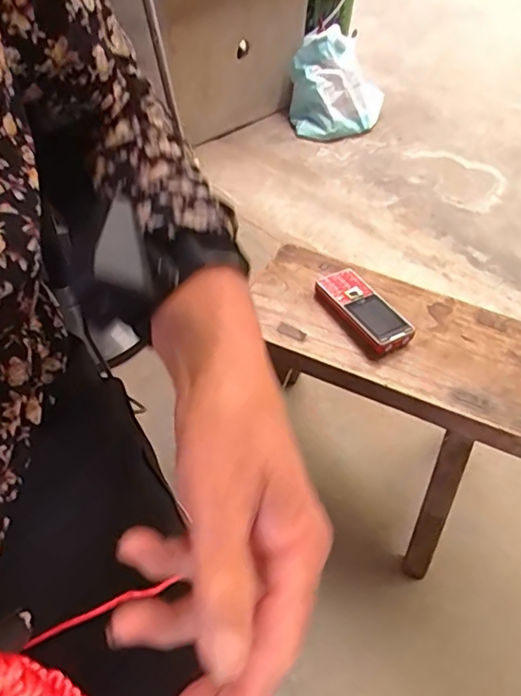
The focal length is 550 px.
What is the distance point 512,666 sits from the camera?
2.237ft

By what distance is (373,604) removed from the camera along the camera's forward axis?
29.09 inches

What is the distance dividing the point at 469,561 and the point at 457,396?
31.6cm

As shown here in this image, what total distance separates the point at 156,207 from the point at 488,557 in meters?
0.709

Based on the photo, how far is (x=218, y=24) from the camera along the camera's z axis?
1472 millimetres

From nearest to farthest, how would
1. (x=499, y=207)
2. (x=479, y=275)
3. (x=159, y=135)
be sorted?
(x=159, y=135) < (x=479, y=275) < (x=499, y=207)

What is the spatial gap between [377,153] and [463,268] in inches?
22.24

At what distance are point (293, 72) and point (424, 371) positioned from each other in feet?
4.272

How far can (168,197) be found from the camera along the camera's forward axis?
0.294 metres

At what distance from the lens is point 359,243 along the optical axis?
1.369m

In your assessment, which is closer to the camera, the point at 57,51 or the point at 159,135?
the point at 57,51

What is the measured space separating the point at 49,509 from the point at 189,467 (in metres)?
0.152

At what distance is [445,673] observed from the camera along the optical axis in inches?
27.03

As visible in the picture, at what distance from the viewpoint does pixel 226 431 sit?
0.219 m

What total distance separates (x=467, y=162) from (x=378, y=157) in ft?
0.890

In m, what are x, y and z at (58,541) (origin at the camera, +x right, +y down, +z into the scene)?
(-0.118, 0.113, 0.319)

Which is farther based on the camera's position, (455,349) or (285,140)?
(285,140)

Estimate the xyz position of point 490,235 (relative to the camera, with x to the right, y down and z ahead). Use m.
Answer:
(0.576, -0.280, 1.366)

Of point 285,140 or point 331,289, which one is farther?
point 285,140

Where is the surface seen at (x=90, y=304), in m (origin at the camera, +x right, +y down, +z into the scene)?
(-0.075, -0.019, 0.240)

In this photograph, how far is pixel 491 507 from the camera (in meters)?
0.801

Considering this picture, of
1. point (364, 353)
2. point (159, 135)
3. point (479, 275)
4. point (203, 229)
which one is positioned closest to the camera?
point (203, 229)

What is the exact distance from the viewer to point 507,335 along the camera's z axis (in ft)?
2.129
